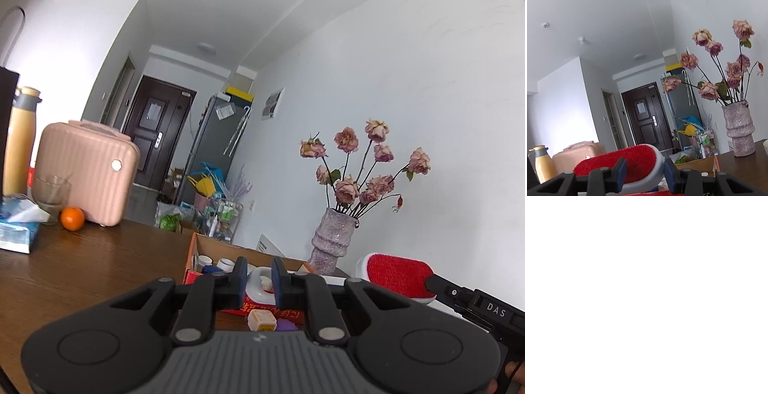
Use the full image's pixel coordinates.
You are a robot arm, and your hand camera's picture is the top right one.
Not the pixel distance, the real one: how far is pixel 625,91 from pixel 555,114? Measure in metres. Estimated: 2.48 metres.
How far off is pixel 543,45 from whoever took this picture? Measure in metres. It's about 2.23 metres away.
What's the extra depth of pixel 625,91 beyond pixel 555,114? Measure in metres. Pixel 625,91 sits 2.06 metres further back.
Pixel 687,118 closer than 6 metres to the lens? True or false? True.
